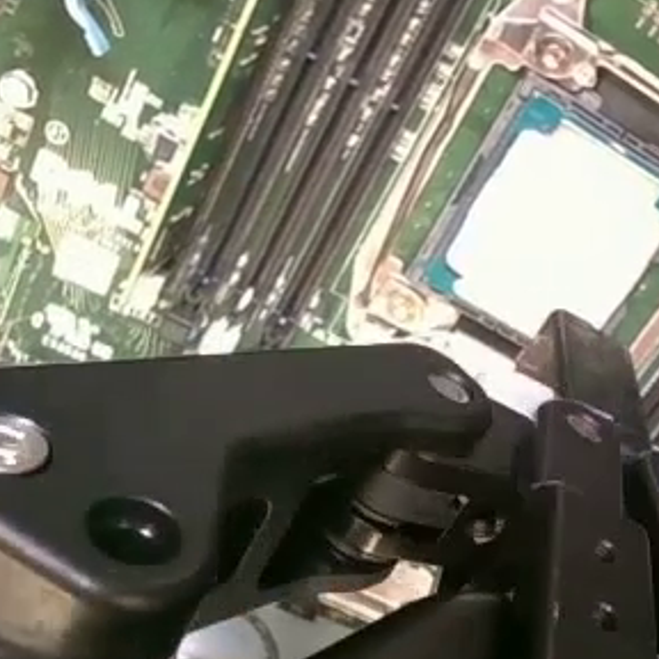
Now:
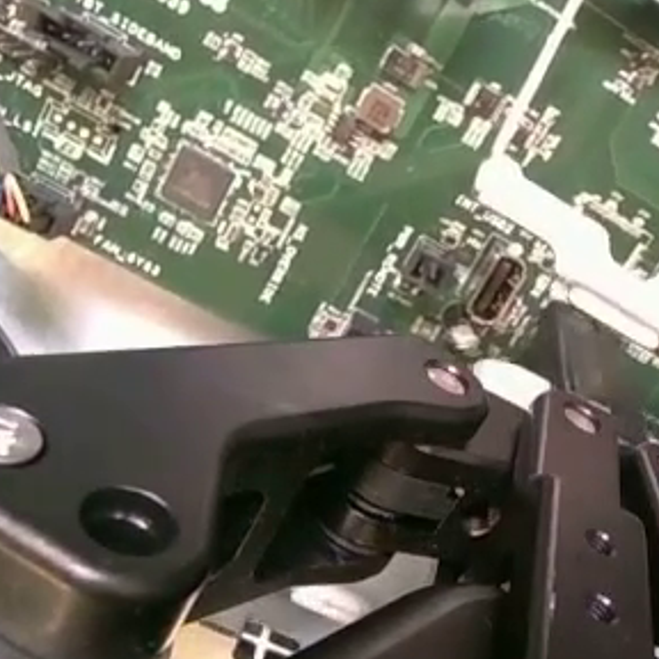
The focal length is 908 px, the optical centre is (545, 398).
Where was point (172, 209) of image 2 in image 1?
hidden
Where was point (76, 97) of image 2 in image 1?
hidden
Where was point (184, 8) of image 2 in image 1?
[79, 359]
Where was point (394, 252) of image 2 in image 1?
hidden
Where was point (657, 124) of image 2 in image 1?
hidden
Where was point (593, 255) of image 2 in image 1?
hidden
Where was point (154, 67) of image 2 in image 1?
hidden
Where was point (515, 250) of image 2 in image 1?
hidden
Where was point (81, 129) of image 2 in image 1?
hidden
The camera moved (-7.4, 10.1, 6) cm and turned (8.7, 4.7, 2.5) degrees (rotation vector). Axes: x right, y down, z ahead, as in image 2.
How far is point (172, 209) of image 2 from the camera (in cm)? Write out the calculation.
Match in image 1: hidden, so can't triangulate
Depth by eye ≈ 17.4 cm
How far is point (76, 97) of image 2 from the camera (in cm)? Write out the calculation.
Match in image 1: hidden, so can't triangulate
Depth by eye ≈ 16.5 cm
